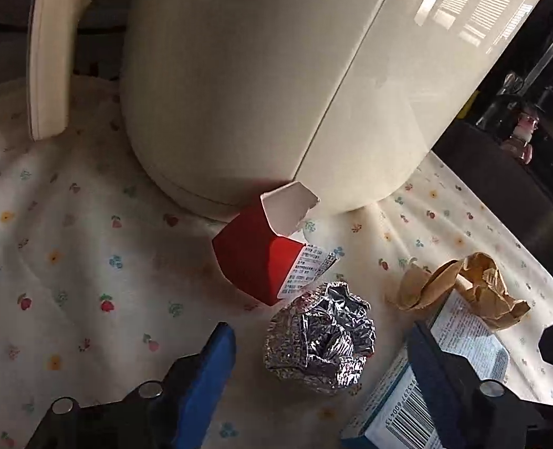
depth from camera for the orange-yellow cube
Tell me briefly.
This photo doesn't show any orange-yellow cube.

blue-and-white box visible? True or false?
True.

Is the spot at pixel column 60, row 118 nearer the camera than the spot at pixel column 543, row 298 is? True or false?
True.

